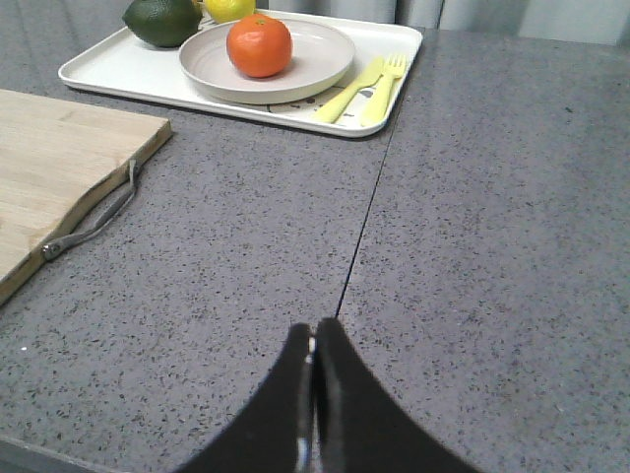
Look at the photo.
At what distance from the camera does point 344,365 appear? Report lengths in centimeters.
9.0cm or so.

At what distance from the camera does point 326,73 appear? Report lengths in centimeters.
56.4cm or so.

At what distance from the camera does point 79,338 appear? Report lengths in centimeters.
30.3cm or so.

